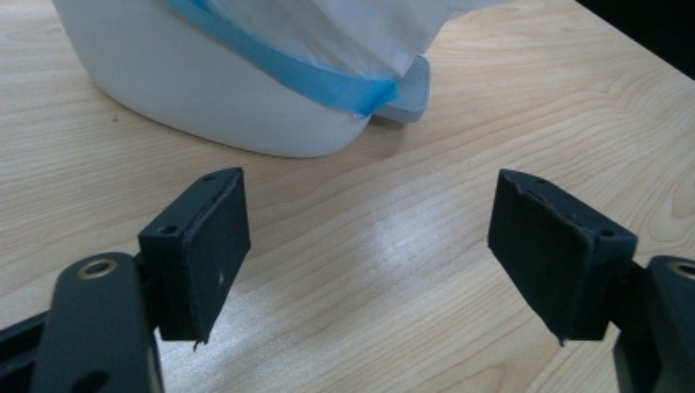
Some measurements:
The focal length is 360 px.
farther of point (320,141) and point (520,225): point (320,141)
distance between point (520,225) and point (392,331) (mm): 96
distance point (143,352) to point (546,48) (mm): 469
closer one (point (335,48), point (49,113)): point (335,48)
